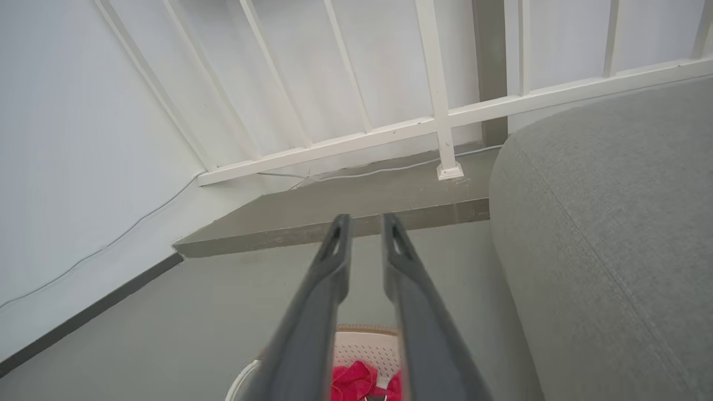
Prompt: please estimate depth for pixel x=239, y=287
I need it in inches. No need to be exact.
Response: about 32 in

Prompt: please estimate depth for pixel x=131, y=81
I need it in inches. No need to be exact.
Response: about 31 in

Prompt: please estimate depth for pixel x=634, y=15
I need it in inches. No need to be exact.
Response: about 22 in

Prompt: please estimate depth for pixel x=628, y=308
I need it in inches. No need to be exact.
Response: about 7 in

Prompt: please estimate depth for pixel x=117, y=28
I need it in inches. No need to be exact.
Response: about 28 in

